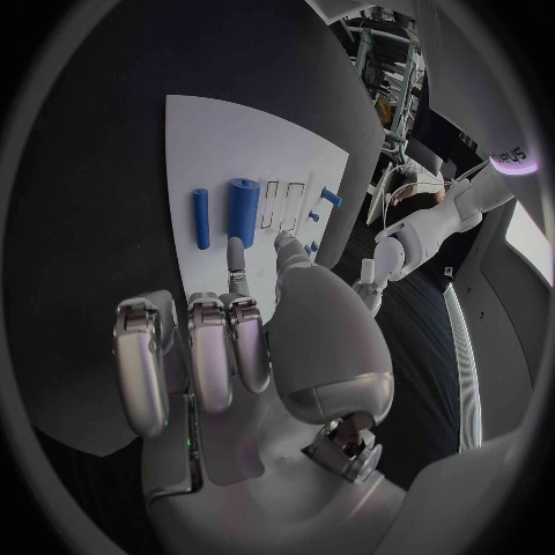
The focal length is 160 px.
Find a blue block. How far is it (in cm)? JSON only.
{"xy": [243, 212], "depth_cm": 15.5}
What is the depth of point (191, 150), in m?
0.109
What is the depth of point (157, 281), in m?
0.144
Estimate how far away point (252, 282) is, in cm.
28.0
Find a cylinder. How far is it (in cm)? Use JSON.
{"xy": [201, 219], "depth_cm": 14.0}
